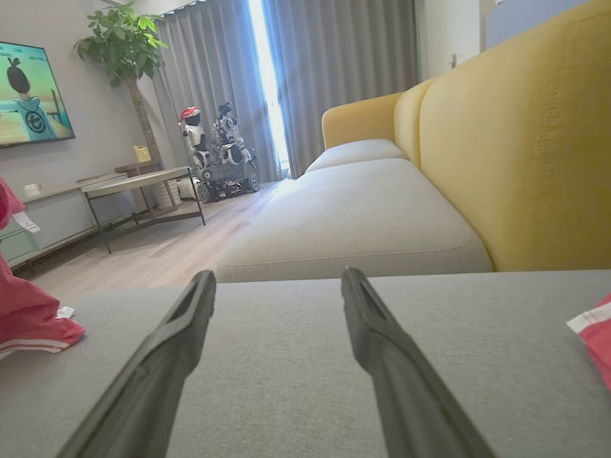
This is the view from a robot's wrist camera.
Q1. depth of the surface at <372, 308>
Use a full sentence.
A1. Relative to the camera, the surface at <372, 308> sits at a depth of 0.09 m.

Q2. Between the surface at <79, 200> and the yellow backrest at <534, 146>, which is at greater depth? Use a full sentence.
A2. Measured from the camera, the farther of the surface at <79, 200> and the yellow backrest at <534, 146> is the surface at <79, 200>.

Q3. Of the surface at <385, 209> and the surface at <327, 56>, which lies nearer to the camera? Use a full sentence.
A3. Out of the surface at <385, 209> and the surface at <327, 56>, closest to the camera is the surface at <385, 209>.

